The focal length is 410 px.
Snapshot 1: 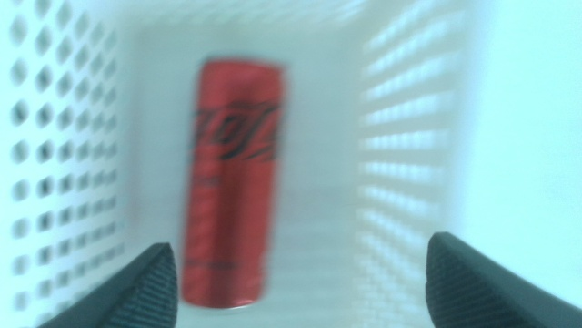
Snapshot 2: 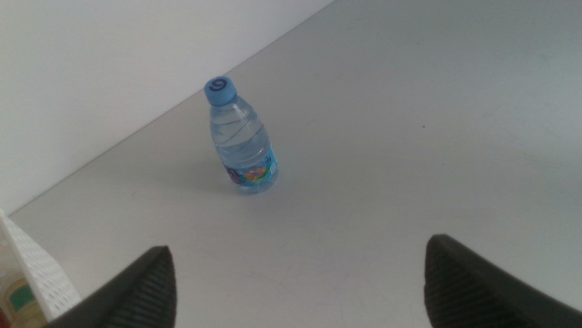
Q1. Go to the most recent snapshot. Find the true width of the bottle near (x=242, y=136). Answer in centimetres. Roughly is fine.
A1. I'd estimate 6 cm.

